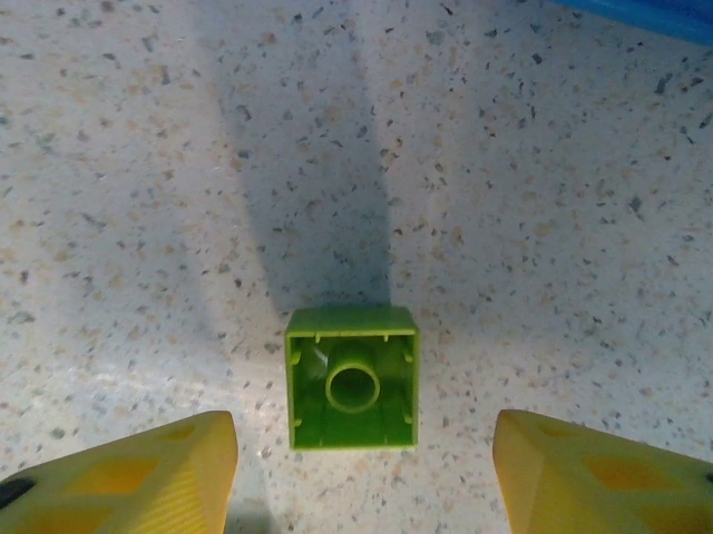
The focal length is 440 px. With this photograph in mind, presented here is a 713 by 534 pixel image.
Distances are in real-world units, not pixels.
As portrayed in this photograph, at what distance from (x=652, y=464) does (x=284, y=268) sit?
92 millimetres

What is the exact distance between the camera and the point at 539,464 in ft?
0.233

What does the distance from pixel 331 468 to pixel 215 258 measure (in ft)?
0.241

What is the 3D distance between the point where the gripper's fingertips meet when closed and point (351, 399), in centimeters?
1.7

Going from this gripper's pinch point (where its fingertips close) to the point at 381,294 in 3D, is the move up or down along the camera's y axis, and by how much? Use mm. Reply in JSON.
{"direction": "up", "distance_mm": 28}

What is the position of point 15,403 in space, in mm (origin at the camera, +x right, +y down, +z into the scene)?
(-102, 39, 128)

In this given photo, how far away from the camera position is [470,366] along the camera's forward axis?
12.9 cm

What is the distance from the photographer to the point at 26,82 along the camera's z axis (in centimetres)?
11.1

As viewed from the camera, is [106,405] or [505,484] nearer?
[505,484]

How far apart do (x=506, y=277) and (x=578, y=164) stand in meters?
0.037

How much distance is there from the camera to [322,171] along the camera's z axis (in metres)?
0.117

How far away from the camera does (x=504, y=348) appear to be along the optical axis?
12.9 cm

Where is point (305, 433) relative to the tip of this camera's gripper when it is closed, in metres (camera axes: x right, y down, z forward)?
(-0.015, 0.006, 0.016)

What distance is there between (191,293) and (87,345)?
0.035 meters

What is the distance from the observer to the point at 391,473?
13.6cm

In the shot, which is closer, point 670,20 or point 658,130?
point 670,20

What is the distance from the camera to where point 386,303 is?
0.410 ft

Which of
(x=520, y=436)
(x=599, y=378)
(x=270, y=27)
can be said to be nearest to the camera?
(x=520, y=436)

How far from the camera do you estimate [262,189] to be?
11.8cm

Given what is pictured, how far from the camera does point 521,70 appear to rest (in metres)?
0.114

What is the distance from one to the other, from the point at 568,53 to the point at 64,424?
17.8 centimetres

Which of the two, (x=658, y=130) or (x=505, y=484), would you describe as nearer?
(x=505, y=484)

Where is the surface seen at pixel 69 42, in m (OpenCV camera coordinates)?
(-0.073, -0.058, 0.110)

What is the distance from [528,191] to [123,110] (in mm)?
111

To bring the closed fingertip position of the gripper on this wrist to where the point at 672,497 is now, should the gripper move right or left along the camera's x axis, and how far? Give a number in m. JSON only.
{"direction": "right", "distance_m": 0.040}

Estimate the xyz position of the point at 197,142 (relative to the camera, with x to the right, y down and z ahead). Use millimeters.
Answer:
(-43, -34, 115)

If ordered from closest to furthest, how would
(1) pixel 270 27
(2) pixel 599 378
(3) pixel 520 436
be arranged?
(3) pixel 520 436 → (1) pixel 270 27 → (2) pixel 599 378
